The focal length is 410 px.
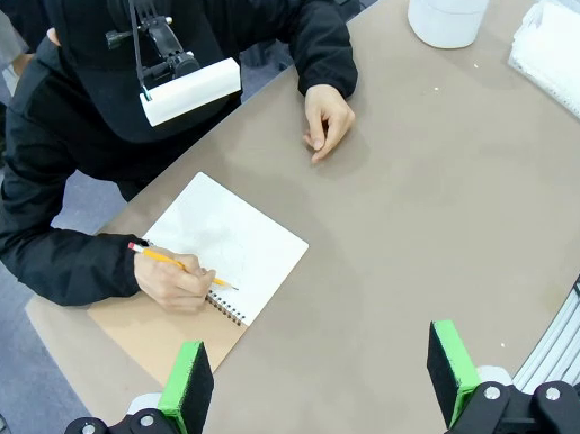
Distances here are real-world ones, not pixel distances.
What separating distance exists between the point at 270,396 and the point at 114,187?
1376 millimetres

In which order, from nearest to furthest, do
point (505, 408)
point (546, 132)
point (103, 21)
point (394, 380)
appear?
point (505, 408) < point (103, 21) < point (394, 380) < point (546, 132)

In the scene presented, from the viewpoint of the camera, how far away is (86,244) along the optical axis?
0.541 meters

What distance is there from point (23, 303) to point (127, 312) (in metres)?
1.300

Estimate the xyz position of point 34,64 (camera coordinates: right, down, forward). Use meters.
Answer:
(-0.375, -0.225, 0.488)

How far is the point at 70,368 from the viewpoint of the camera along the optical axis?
20.79 inches

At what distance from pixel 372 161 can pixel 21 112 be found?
52.7cm

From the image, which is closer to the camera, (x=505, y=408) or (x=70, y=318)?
(x=505, y=408)

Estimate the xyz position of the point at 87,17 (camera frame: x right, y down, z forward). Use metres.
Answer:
(-0.211, -0.210, 0.354)

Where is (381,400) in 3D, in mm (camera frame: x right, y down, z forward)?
(120, 240, 487)

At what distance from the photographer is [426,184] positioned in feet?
1.930

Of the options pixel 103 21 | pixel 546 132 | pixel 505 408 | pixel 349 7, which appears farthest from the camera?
pixel 349 7

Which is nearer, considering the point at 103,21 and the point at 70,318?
the point at 103,21

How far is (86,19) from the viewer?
0.355 meters

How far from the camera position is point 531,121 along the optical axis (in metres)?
0.615

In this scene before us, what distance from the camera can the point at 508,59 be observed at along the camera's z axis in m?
0.652

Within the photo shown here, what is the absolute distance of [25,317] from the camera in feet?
4.711

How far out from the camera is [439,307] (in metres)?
0.524

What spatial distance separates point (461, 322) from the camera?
51.5cm

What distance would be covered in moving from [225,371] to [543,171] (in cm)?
58.2

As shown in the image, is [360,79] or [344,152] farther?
[360,79]

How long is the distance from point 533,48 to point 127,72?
0.740 meters

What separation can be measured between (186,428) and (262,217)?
0.493 metres
